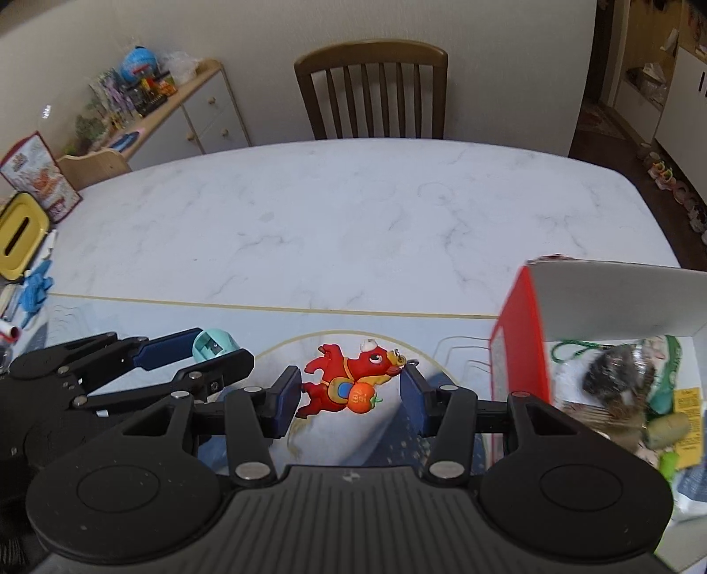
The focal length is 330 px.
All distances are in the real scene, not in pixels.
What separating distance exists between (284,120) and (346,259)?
1012mm

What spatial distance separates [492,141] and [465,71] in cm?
30.9

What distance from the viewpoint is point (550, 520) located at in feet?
0.123

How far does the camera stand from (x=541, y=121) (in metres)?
0.954

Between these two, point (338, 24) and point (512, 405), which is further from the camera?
point (338, 24)

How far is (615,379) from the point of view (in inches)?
7.09

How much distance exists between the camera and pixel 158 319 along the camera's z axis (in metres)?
0.340

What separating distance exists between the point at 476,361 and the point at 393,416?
0.278 ft

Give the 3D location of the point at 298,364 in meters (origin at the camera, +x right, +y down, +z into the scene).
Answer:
(-0.046, 0.063, 0.289)

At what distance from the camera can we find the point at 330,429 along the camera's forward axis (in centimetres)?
25.3

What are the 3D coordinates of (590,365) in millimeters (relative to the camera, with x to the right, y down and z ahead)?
(194, 58, 211)

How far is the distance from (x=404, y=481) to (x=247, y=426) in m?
0.040

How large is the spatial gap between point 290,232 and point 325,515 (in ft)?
1.181

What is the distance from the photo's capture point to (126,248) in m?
0.427

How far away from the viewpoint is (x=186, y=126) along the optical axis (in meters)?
0.789

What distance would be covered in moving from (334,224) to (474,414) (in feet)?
1.066

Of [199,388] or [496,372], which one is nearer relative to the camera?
[199,388]

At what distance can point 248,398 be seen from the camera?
3.46 inches

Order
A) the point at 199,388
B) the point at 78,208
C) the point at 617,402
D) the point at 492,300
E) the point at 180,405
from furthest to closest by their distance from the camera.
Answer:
1. the point at 78,208
2. the point at 492,300
3. the point at 617,402
4. the point at 199,388
5. the point at 180,405

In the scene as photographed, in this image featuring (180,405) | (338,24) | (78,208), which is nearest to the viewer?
(180,405)

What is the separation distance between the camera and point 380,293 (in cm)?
31.8

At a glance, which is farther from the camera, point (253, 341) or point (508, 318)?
point (253, 341)

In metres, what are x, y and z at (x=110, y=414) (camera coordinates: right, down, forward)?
(-0.105, 0.053, 0.110)
